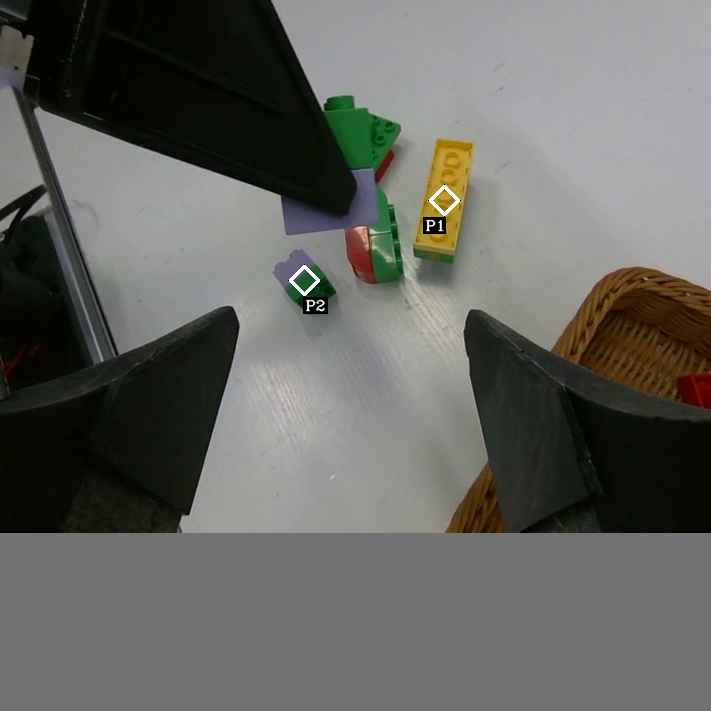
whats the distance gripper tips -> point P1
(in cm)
21.1cm
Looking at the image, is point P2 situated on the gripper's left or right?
left
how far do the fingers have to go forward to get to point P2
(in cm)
12.7cm
